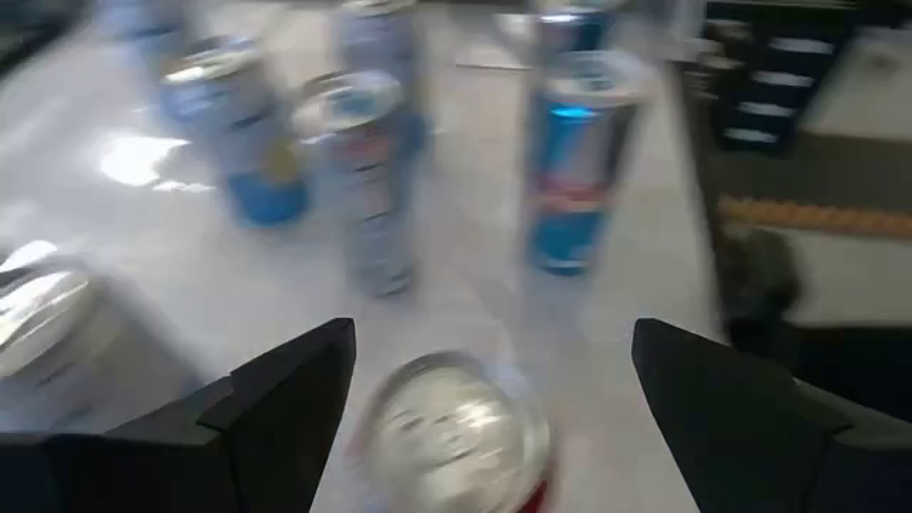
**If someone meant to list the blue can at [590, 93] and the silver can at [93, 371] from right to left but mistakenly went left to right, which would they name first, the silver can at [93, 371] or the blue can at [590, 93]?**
The silver can.

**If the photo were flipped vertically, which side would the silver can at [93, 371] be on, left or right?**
Left.

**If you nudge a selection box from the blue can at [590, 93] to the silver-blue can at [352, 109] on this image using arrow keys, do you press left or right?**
Left.

